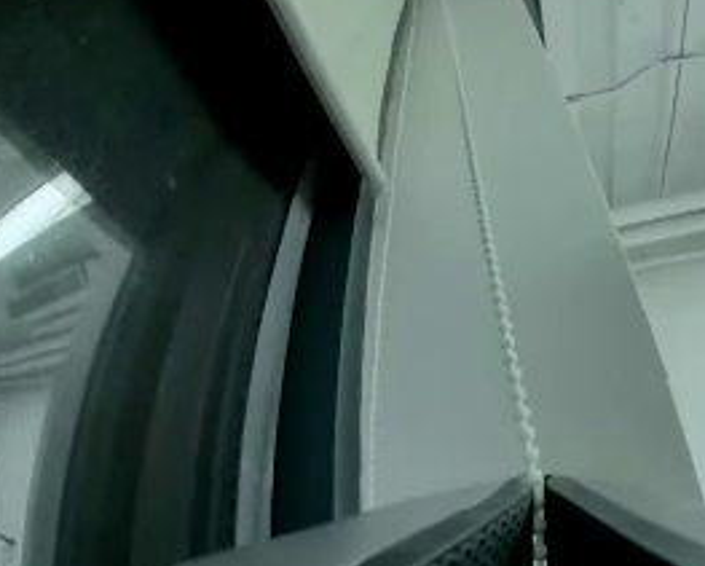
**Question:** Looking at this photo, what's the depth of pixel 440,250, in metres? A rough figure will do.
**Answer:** Pixel 440,250 sits about 0.38 m away.

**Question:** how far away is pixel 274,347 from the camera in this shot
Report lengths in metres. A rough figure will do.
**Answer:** Estimated at 0.31 m.

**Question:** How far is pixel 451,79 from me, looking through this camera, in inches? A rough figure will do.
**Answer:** Close to 22 in.

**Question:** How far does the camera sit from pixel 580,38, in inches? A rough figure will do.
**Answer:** It's about 49 in away.

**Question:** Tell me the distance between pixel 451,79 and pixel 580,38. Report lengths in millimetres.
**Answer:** My estimate is 1168 mm.

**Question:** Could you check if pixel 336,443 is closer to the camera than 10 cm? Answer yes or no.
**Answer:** No

